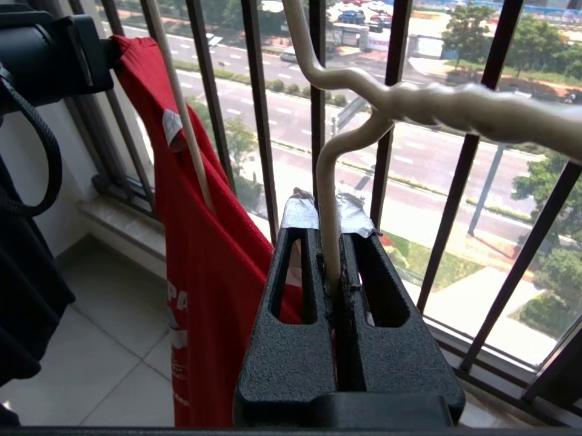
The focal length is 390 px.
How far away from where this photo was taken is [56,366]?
4.077 feet

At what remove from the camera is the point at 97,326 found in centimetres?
133.1

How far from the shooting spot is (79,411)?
3.729 feet

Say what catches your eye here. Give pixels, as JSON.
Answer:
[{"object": "wire", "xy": [328, 242]}]

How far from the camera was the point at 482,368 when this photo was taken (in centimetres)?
94.0

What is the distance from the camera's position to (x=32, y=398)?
1.174m

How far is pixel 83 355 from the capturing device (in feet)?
4.159
